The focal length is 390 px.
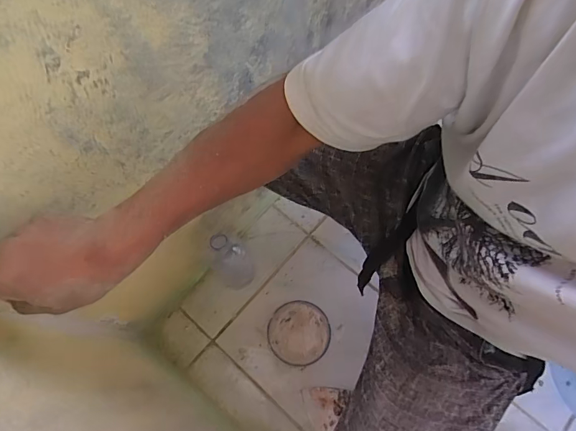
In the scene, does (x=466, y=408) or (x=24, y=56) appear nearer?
(x=24, y=56)

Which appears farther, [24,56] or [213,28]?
[213,28]

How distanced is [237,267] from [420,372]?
44.9 cm

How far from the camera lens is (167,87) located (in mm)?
414

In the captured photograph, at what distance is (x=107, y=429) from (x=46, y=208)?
0.231 metres

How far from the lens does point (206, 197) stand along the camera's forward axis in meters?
0.348

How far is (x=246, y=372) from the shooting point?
76.9 cm

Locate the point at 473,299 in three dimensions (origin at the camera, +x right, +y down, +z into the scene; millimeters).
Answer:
(204, 93, 430)

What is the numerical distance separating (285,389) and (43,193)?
0.573m

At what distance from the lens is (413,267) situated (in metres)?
0.549

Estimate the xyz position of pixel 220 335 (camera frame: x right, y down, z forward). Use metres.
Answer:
(-0.138, 0.246, 0.797)

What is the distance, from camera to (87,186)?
1.345 ft

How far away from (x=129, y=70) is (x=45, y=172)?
0.400ft

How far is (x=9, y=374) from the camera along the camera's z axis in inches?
13.67

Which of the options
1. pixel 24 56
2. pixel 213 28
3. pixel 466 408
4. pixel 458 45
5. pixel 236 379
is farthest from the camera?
pixel 236 379

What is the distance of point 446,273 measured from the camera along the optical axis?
18.73 inches

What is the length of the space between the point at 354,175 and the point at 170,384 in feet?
1.501

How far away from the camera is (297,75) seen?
0.337 metres

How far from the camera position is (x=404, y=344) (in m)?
0.541

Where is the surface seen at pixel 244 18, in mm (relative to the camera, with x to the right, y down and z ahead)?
(-49, -222, 438)

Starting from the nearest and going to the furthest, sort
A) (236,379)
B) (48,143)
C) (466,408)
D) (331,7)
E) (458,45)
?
1. (458,45)
2. (48,143)
3. (466,408)
4. (331,7)
5. (236,379)

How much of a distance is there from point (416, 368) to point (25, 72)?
52.5 cm

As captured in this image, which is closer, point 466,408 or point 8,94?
point 8,94
